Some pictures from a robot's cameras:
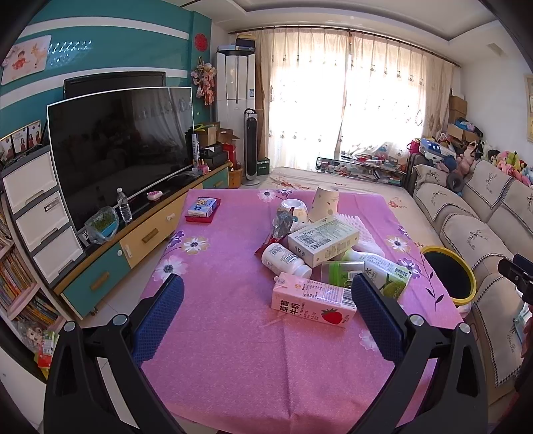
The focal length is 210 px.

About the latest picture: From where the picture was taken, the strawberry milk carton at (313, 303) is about 0.261 metres away.
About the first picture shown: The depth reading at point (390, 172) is 2.345 metres.
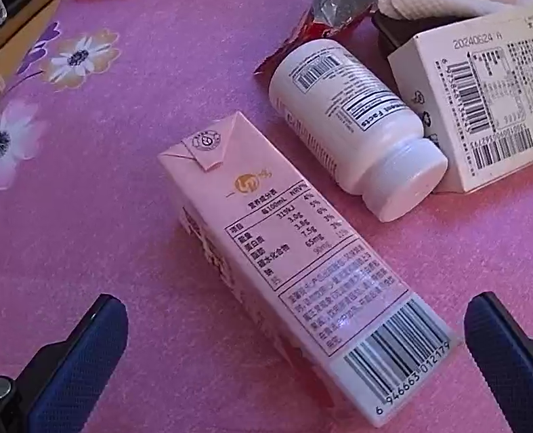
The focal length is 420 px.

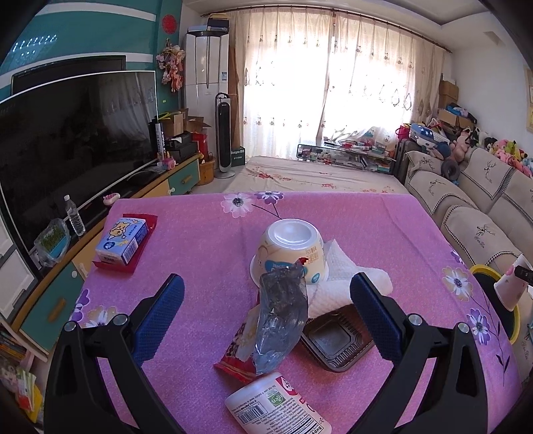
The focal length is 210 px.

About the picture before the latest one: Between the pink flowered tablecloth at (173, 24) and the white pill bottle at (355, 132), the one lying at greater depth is the pink flowered tablecloth.
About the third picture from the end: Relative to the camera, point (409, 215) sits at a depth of 1.651 metres.
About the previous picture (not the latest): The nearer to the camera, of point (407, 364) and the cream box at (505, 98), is point (407, 364).
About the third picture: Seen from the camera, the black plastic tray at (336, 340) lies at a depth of 0.166 metres.
